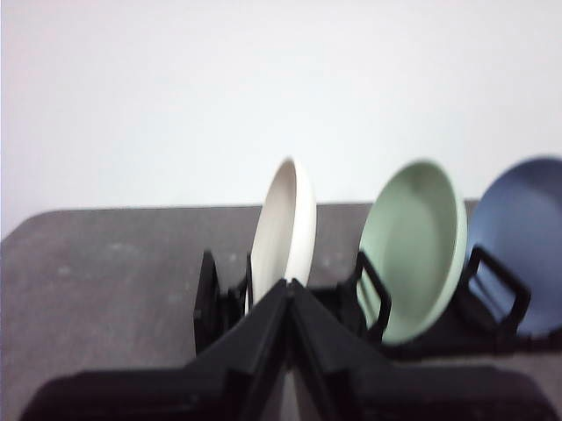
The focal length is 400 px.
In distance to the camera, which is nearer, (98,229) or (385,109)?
(98,229)

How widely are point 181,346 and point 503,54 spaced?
73.4cm

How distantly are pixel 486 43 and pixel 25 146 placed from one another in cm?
84.0

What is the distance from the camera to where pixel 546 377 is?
41.7 centimetres

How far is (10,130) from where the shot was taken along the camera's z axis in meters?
0.686

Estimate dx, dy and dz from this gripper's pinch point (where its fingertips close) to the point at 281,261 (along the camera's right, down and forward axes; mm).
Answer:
(-8, 28, 328)

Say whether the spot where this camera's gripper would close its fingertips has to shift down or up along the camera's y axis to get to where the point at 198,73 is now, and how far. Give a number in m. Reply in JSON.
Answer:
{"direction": "up", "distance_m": 0.266}

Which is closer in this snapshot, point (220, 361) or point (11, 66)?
point (220, 361)

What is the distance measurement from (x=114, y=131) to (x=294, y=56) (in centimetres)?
34.2

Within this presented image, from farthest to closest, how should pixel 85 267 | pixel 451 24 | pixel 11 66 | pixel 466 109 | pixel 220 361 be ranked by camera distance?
1. pixel 466 109
2. pixel 451 24
3. pixel 11 66
4. pixel 85 267
5. pixel 220 361

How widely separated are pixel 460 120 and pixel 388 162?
0.515 feet

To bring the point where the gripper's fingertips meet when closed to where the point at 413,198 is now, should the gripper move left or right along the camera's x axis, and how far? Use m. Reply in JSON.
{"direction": "right", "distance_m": 0.150}

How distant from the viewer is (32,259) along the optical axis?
1.961ft

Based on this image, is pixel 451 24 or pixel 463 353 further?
pixel 451 24

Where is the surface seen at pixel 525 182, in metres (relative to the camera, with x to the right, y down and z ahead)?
(0.295, -0.035, 0.498)

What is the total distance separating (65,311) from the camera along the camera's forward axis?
48.9 centimetres

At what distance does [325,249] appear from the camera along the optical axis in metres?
0.653

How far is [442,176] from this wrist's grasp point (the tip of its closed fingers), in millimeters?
331

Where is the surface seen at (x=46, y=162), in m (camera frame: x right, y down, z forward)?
(-0.430, -0.087, 0.717)

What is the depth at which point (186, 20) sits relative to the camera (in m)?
0.650

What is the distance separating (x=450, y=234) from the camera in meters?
0.376

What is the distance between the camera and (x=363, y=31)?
0.689 meters

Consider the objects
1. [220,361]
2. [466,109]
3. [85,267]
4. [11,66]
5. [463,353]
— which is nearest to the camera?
[220,361]

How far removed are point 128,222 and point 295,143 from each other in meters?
0.337

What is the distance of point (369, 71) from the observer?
719 mm

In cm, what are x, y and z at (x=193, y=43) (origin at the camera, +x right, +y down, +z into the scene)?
(-15.6, -27.9, 66.5)

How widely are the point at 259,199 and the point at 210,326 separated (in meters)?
0.432
